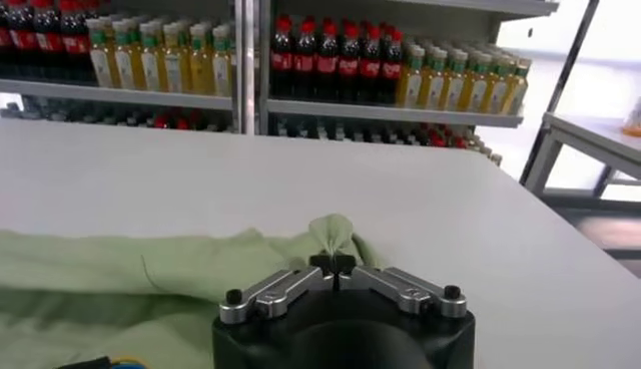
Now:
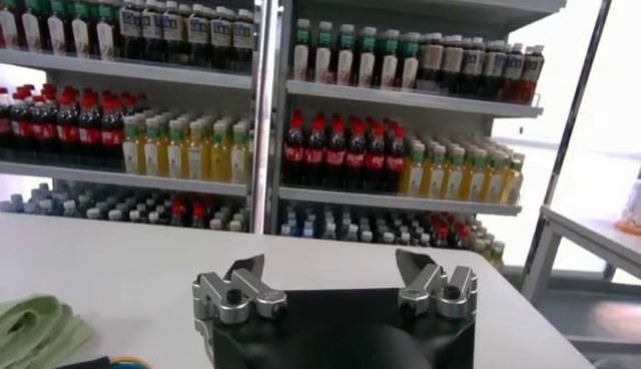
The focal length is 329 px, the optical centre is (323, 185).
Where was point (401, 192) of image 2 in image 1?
[397, 102]
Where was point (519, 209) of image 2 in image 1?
[520, 119]
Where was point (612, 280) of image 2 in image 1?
[601, 197]
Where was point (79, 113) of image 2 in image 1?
[33, 16]
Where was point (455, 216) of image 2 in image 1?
[452, 130]
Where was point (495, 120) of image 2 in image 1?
[502, 25]
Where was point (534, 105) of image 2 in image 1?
[548, 1]
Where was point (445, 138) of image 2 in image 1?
[446, 43]
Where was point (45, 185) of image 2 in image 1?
[14, 104]
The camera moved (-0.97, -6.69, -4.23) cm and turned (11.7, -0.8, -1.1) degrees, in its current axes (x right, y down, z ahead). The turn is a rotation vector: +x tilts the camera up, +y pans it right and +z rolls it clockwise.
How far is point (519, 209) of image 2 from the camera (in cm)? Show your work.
In image 1: (520, 119)
Lens distortion: small
Without the rotation = (520, 119) rotated by (-11.7, 0.8, 1.1) degrees = (523, 191)
Disparity in y = 191 − 209 = -18 px
Pixels from centre = 191 − 185 = 6 px
Depth = (focal length × move down − pixels from centre × move ahead) ÷ disparity = (329 × (-6.69) − 6 × (-4.23)) ÷ (-18) = (-2201.01 − (-25.38)) ÷ (-18) = -2175.63 ÷ (-18) = 120.9 cm
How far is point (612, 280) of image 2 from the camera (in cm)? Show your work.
In image 1: (601, 197)
Lens distortion: small
Without the rotation = (601, 197) rotated by (-11.7, 0.8, 1.1) degrees = (617, 272)
Disparity in y = 272 − 280 = -8 px, too small to triangulate
Depth ≈ 201.1 cm
